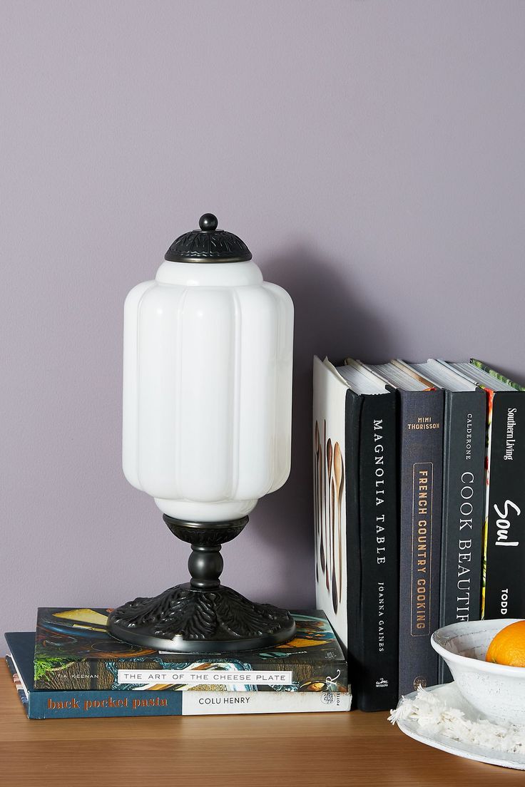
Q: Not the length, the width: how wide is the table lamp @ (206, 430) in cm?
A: 12.7
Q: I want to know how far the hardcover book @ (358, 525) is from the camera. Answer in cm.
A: 118.4
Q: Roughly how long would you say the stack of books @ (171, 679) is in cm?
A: 26.3
